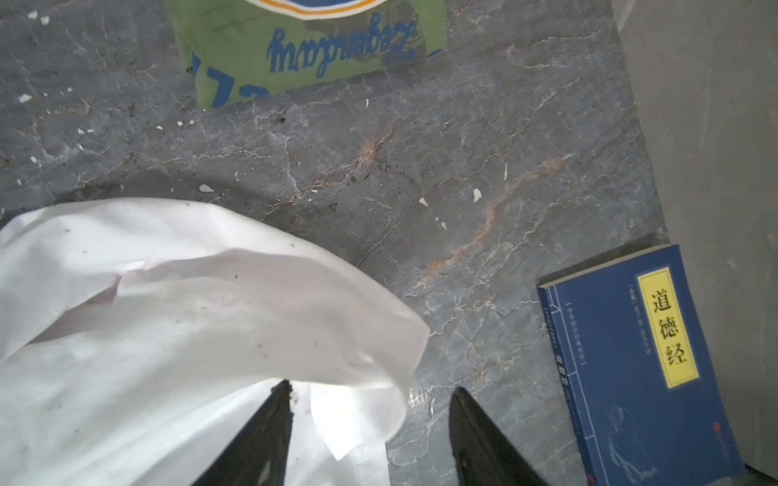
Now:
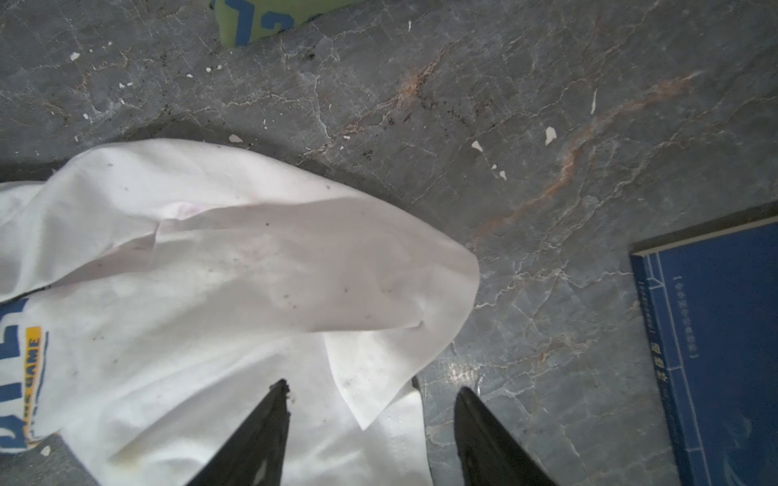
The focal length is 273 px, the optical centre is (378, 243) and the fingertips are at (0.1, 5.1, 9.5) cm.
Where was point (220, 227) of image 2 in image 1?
[187, 276]
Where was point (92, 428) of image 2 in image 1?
out of view
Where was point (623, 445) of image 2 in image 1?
[543, 442]
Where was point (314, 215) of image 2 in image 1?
[281, 269]
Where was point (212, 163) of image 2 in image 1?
[181, 221]
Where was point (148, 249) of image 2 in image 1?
[107, 302]
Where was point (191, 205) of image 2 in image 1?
[156, 261]
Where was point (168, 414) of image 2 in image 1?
[139, 479]
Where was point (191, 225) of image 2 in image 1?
[156, 276]
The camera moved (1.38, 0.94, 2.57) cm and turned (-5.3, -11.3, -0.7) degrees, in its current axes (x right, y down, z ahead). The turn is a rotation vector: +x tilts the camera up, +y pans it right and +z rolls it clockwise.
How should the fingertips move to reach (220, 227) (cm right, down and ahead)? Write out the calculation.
Same point in image 1: (187, 276)
Lens distortion: small
Without the rotation = (187, 276) rotated by (5.3, 11.3, 0.7) degrees = (259, 247)
Shift in x = 259 - 220 = 39 px
Pixels from centre = 259 - 378 = -119 px
Depth = (focal length · move right - pixels from centre · move ahead) / shift = (273 · 1.38 - (-119) · 2.57) / 39 = (376.74 - (-305.83)) / 39 = 682.57 / 39 = 17.5 cm
Right of the camera = (x - centre x) · depth / focal length = (220 - 378) · 17.5 / 273 = -10.1 cm
Down from the camera = (y - centre y) · depth / focal length = (227 - 243) · 17.5 / 273 = -1.0 cm
From the fingertips = (right, down, depth) - fingertips = (-10.1, -1.0, 17.5) - (0.1, 5.1, 9.5) = (-10.2, -6.1, 8.0) cm
Between the fingers? no
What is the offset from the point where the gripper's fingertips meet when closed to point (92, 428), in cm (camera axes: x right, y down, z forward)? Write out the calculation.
Same point in image 1: out of view, so can't triangulate
Depth by eye ≈ 16.6 cm
Right of the camera ≈ -17.4 cm
Down from the camera ≈ 10.5 cm
From the fingertips = (right, down, depth) - fingertips = (-17.4, 10.5, 16.6) - (0.1, 5.1, 9.5) = (-17.5, 5.4, 7.1) cm
Between the fingers? no
